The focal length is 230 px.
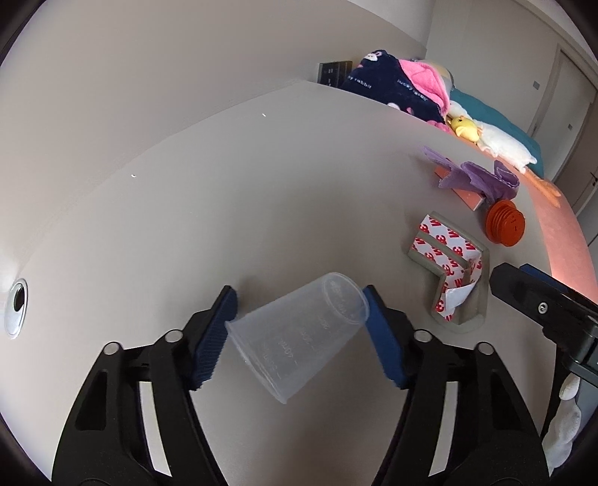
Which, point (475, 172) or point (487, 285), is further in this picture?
point (475, 172)

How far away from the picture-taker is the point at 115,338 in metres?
0.10

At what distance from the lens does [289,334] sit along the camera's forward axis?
0.274ft

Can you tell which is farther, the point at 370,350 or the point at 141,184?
the point at 141,184

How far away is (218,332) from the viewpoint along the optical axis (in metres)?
0.09

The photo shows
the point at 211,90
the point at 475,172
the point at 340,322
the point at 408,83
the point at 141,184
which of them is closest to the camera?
the point at 340,322

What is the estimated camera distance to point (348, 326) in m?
0.09

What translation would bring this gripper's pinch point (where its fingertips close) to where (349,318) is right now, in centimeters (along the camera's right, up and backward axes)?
(2.2, 0.0, 3.4)

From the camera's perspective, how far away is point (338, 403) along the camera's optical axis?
0.09 meters

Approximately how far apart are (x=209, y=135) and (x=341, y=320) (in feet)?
0.78

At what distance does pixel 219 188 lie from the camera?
177 mm

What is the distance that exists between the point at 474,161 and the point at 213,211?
1.192 ft

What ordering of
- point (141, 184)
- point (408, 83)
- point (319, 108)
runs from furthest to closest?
point (408, 83), point (319, 108), point (141, 184)

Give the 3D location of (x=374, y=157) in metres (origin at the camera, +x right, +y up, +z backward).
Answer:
(0.078, 0.086, -0.226)

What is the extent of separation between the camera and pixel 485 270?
111 mm

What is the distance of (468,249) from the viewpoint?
128mm

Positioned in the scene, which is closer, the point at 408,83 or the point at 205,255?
the point at 205,255

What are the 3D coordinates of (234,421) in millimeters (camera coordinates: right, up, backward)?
(-33, -90, -84)

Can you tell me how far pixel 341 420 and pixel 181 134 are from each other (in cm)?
31.0

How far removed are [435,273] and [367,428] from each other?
0.11 m

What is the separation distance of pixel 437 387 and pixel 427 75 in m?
0.62

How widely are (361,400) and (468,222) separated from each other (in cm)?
18.8

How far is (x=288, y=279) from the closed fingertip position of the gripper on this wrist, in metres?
0.01

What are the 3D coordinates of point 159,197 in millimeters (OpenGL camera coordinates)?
(-119, 35, -167)

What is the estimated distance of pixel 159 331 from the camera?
107 millimetres

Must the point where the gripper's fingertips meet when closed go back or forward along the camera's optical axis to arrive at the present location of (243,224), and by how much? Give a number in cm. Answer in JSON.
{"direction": "forward", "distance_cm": 2.7}

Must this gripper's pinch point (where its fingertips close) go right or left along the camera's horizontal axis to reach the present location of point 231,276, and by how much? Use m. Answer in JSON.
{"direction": "left", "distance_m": 0.041}
